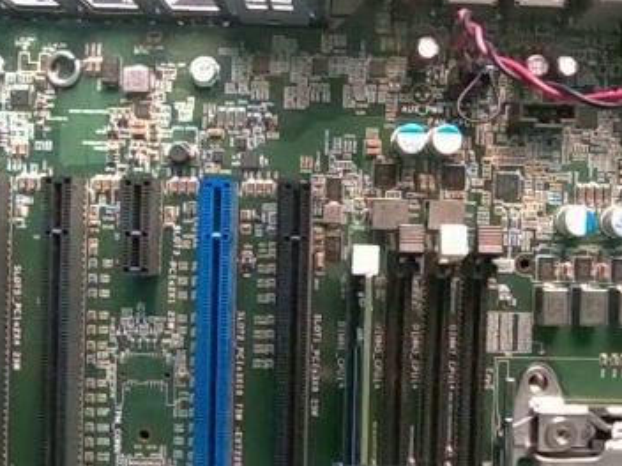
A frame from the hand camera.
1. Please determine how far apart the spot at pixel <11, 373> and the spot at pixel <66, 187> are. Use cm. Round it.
about 5 centimetres
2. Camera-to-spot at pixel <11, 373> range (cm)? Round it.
about 19 centimetres
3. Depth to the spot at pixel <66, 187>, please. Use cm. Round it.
about 18 centimetres
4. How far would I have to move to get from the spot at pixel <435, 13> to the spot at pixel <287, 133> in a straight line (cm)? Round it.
about 5 centimetres
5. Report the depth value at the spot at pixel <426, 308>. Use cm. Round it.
about 19 centimetres
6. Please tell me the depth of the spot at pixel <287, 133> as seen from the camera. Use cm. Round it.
about 19 centimetres
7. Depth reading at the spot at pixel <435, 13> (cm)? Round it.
about 19 centimetres
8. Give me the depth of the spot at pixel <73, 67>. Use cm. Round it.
about 19 centimetres
